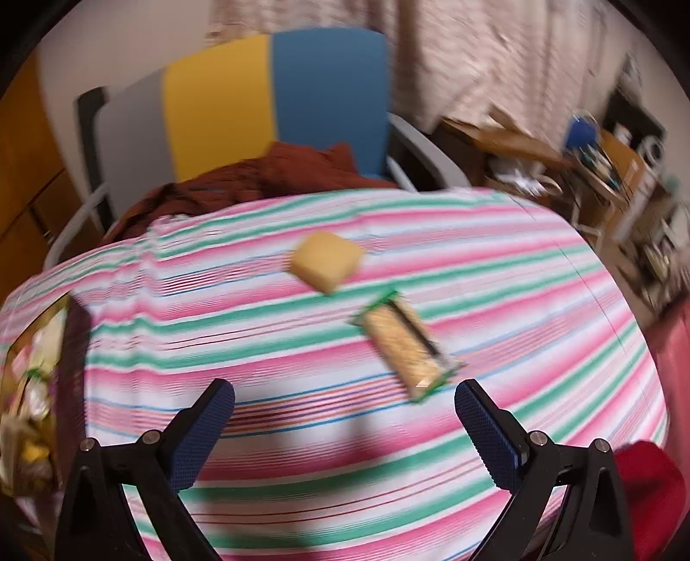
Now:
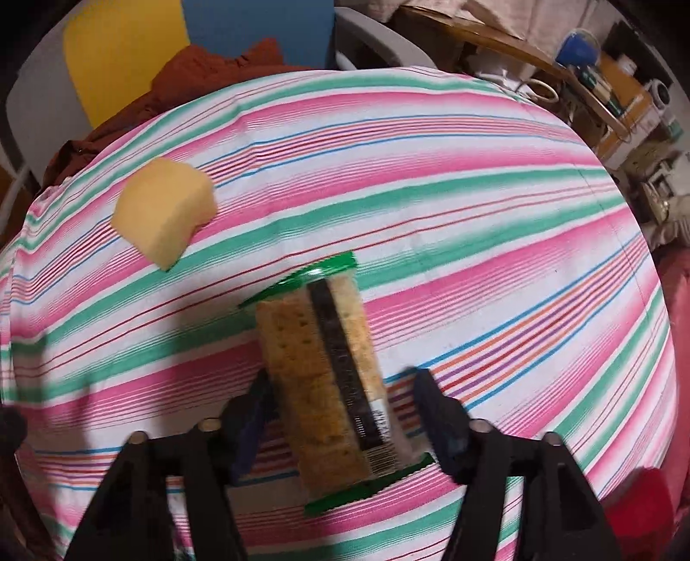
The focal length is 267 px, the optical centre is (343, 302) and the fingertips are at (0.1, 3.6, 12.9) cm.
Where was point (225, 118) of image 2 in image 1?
[348, 214]
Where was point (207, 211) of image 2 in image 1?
[353, 268]
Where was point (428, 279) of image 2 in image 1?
[468, 313]
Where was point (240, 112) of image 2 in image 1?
[358, 213]
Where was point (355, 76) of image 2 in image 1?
[423, 199]
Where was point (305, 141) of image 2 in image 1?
[400, 237]
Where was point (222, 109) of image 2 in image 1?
[341, 206]
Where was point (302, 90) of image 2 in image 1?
[394, 206]
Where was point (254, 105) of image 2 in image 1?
[366, 210]
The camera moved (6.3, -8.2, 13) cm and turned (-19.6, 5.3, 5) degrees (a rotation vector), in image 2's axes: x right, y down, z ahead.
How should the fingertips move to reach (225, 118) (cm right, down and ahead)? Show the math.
Match in image 1: (348, 214)
Lens distortion: too large to triangulate
Depth ≈ 17.8 cm
Right of the camera ≈ -10.6 cm
Down from the camera ≈ -16.4 cm
Offset = (right, down, depth) - fingertips = (-10.6, -16.4, 17.8) - (0.1, 3.6, 12.9) = (-10.7, -20.0, 4.9) cm
Would closing now pinch that exact spot? no
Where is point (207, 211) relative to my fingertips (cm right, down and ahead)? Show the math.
Match in image 1: (353, 268)
Lens distortion: too large to triangulate
Depth ≈ 13.7 cm
Right of the camera ≈ -8.1 cm
Down from the camera ≈ -5.4 cm
Offset = (right, down, depth) - fingertips = (-8.1, -5.4, 13.7) - (0.1, 3.6, 12.9) = (-8.2, -9.0, 0.8) cm
Would closing now pinch that exact spot? no
